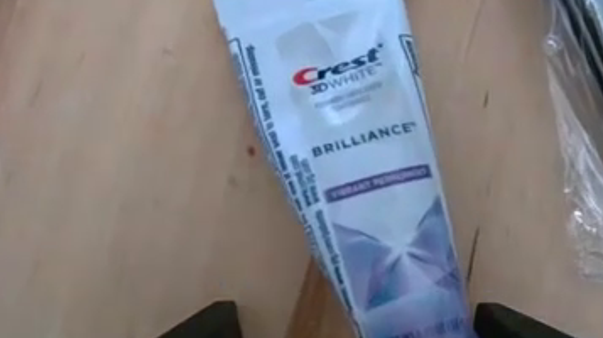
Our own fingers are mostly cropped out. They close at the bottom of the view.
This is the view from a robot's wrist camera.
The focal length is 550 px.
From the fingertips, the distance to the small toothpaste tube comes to 23 mm.
